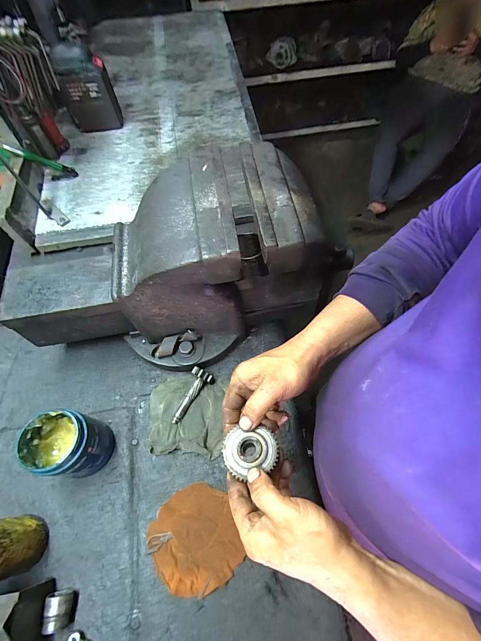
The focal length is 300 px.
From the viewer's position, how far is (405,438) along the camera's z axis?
0.746 ft

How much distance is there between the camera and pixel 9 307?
48.5 cm

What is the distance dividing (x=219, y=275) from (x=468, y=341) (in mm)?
269

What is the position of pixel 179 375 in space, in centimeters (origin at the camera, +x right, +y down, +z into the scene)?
(-11.2, 10.8, 56.2)

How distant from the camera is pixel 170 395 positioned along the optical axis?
21.18 inches

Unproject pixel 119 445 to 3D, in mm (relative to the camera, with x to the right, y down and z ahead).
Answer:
(-206, 218, 508)

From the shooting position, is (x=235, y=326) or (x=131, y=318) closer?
(x=131, y=318)

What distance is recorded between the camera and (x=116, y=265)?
45.8 cm

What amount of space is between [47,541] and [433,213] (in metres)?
0.706

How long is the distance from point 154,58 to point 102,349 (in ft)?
3.492

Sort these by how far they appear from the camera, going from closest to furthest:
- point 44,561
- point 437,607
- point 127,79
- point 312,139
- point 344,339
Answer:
1. point 437,607
2. point 344,339
3. point 44,561
4. point 127,79
5. point 312,139

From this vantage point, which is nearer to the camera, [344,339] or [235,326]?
[344,339]

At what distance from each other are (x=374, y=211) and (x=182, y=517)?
185.4 cm

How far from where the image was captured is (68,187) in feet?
2.647

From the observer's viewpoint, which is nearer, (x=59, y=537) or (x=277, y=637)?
(x=277, y=637)

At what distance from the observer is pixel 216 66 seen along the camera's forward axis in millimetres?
1066

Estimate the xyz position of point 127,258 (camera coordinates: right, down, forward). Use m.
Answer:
(-0.168, -0.090, 0.470)

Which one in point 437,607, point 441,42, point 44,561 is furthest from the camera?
point 441,42

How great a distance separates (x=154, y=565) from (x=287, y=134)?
8.192ft

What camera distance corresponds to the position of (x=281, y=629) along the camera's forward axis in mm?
375

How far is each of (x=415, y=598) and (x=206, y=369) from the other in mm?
426

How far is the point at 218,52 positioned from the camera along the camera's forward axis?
1.093 metres

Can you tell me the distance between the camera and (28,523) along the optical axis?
1.417 ft
